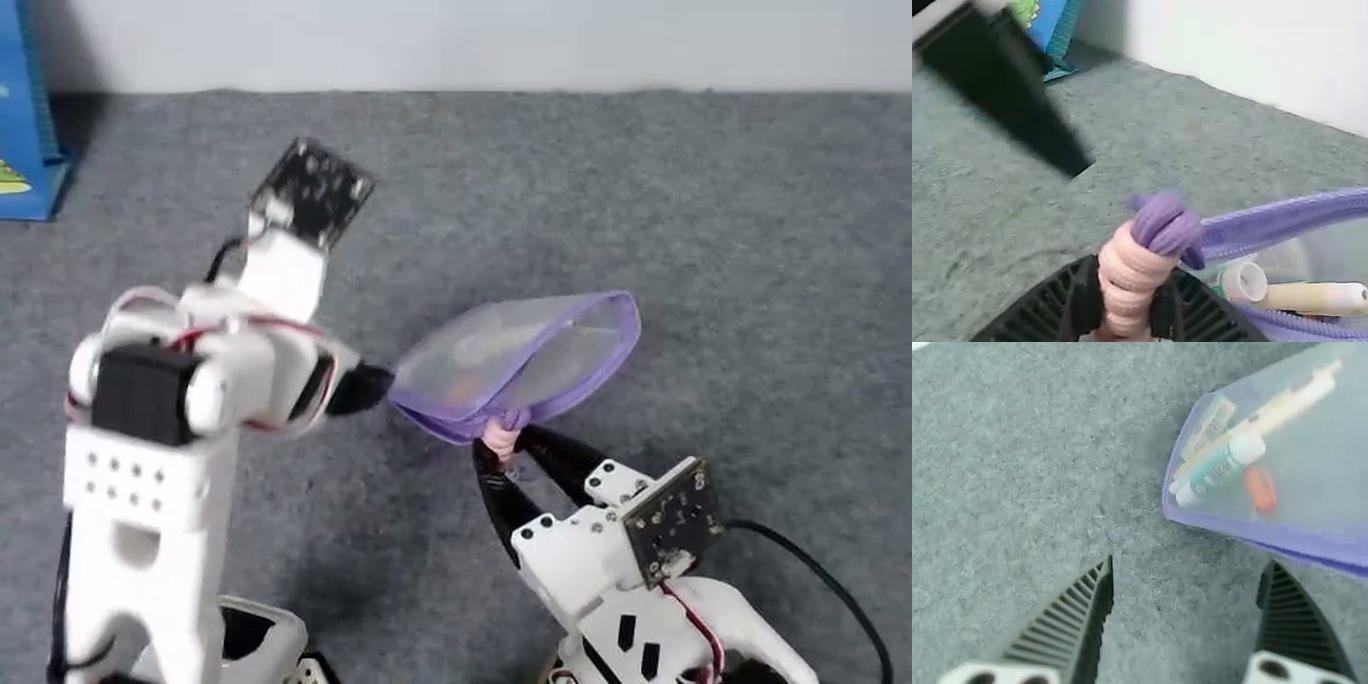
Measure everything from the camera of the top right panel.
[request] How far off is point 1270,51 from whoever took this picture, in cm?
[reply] It's about 52.8 centimeters away.
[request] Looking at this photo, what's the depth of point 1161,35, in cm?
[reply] 60.2 centimeters or so.
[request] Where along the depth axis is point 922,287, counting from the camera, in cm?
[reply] I'd say 35.2 centimeters.
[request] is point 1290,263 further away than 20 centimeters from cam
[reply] Yes
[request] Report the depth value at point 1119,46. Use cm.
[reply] I'd estimate 64.9 centimeters.
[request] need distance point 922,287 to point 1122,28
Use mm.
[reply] Around 409 millimeters, point to point.
